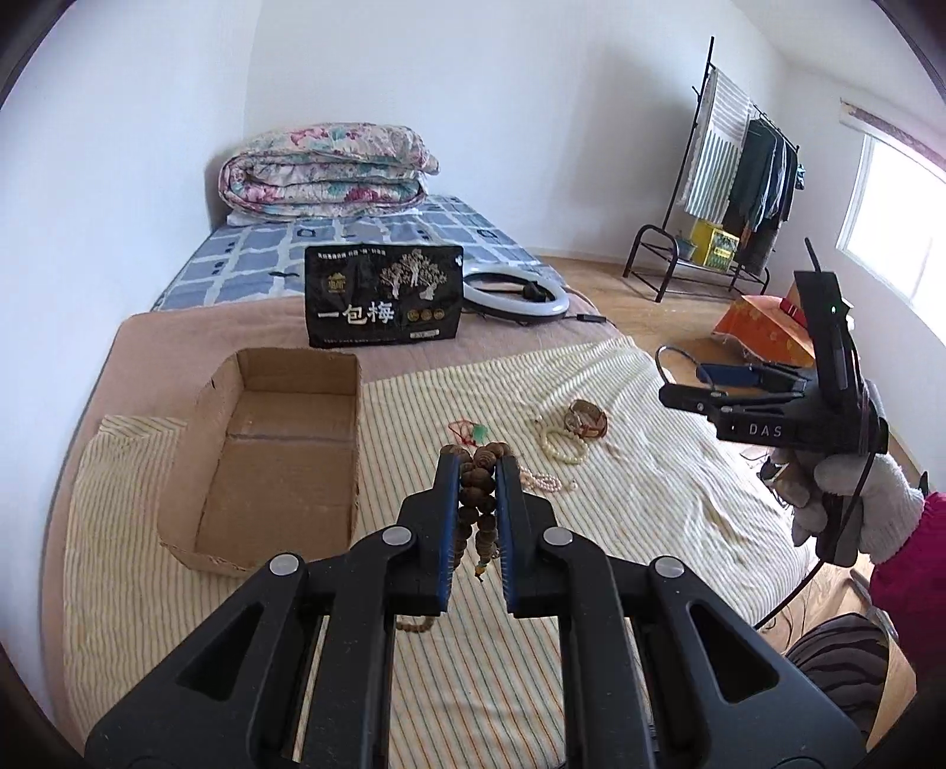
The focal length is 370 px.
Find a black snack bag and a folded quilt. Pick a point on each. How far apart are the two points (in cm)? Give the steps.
Black snack bag: pixel (383, 302), depth: about 51.0 cm
Folded quilt: pixel (326, 172), depth: about 97.3 cm
Gap across the image: about 64.2 cm
Depth gap = 97.3 - 51.0 = 46.3 cm
Distance = sqrt(gap across the image^2 + depth gap^2) = sqrt(64.2^2 + 46.3^2) = 79.2 cm
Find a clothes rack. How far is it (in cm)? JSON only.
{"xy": [734, 196], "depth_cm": 167.6}
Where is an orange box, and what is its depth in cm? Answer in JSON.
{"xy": [763, 332], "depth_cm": 130.9}
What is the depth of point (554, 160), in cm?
168.2
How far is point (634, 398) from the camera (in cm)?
53.3
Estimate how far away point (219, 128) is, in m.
0.788
